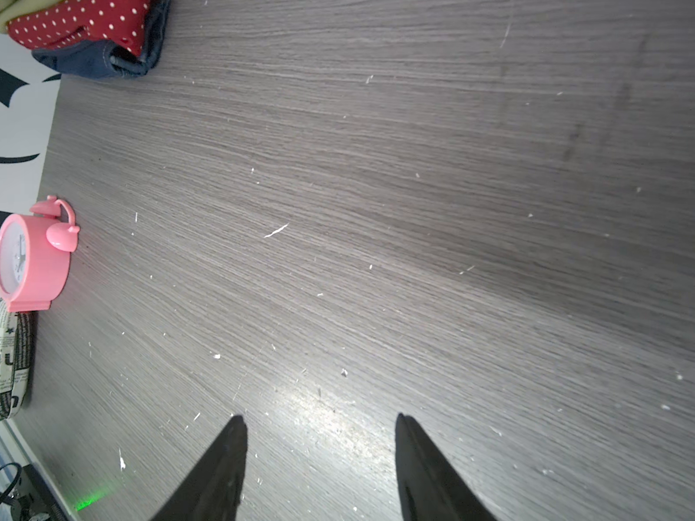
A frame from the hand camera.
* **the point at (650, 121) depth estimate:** 0.154m
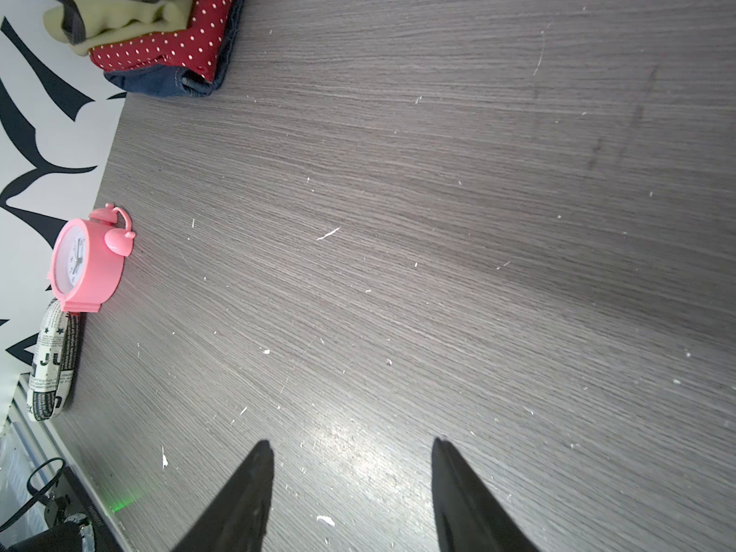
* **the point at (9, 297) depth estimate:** 0.454m
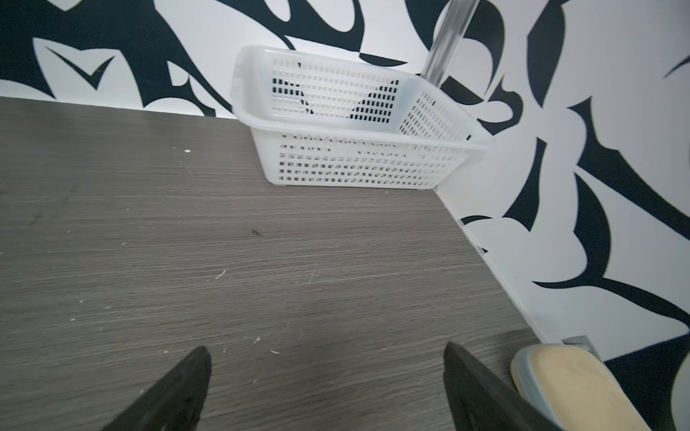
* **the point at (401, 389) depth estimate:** 0.204m
